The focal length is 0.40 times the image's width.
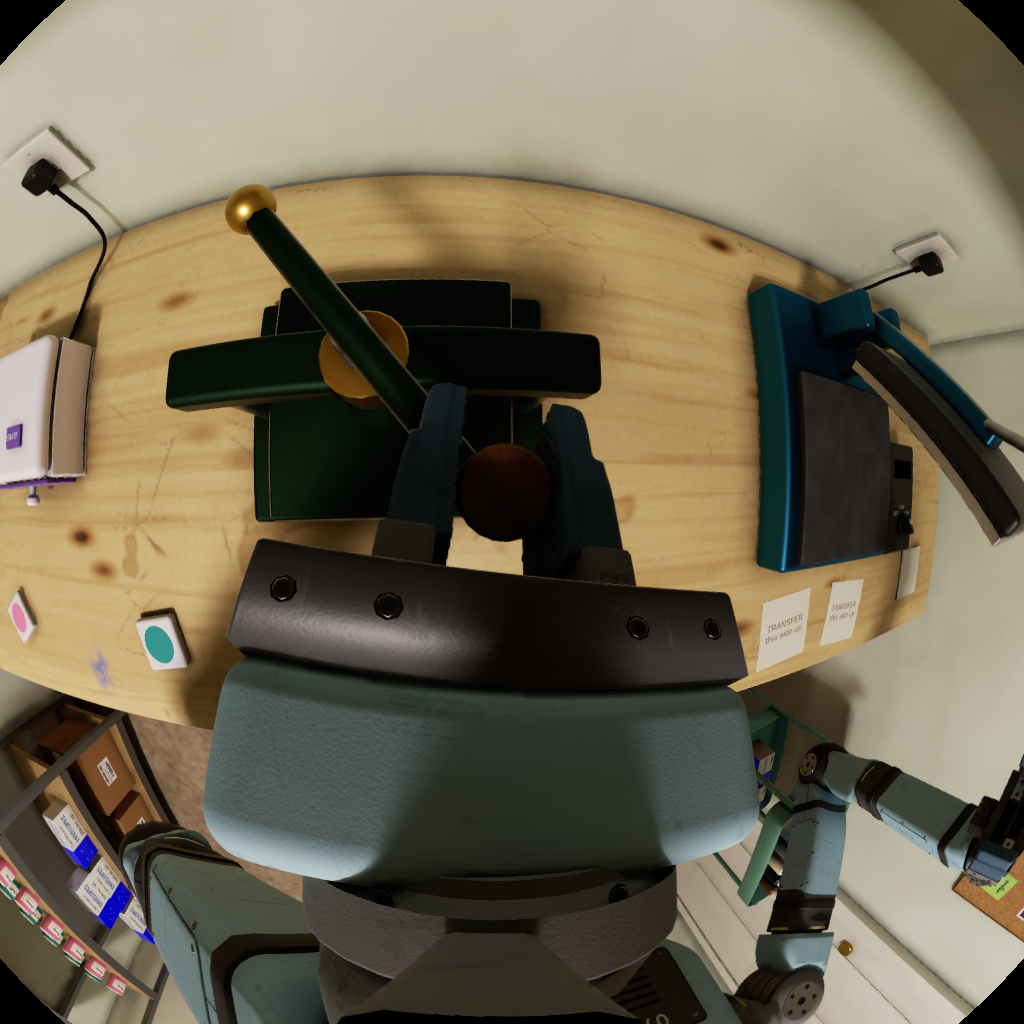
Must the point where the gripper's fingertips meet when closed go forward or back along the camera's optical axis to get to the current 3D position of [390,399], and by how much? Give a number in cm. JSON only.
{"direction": "forward", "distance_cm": 2.2}

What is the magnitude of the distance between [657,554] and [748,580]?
0.466 ft

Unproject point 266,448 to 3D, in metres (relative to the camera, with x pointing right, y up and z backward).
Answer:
(-0.213, 0.055, -0.309)

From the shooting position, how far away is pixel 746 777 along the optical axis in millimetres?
54

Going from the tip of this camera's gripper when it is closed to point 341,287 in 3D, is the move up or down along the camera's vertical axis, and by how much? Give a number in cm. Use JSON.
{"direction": "up", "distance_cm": 15.2}

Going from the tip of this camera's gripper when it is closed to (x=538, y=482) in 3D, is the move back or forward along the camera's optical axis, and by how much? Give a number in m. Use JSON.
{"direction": "back", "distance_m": 0.031}

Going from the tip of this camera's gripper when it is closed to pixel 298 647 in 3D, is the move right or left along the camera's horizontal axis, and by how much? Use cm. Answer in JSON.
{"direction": "left", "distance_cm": 2.7}

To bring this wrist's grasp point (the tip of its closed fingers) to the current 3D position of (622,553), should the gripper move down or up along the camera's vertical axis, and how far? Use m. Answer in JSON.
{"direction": "down", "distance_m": 0.032}

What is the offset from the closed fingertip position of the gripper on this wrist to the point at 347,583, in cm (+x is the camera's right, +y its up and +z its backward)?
(-2.2, -3.4, 6.8)

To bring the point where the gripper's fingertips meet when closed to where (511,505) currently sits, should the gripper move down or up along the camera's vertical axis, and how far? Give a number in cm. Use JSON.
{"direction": "down", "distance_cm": 2.1}

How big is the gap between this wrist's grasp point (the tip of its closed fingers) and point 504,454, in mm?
34

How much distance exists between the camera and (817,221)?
320 mm

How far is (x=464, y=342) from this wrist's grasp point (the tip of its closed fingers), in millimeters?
99

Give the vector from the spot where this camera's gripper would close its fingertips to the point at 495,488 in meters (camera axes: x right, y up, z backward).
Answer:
(0.001, -0.017, 0.032)

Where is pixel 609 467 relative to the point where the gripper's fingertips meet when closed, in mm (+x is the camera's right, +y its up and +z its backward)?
(99, 20, -258)

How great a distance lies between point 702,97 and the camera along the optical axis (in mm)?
191

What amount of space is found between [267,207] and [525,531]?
0.194 m

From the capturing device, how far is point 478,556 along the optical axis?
0.372 meters

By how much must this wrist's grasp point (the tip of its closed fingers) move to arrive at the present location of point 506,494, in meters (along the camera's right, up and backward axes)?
(0.003, -0.019, 0.032)
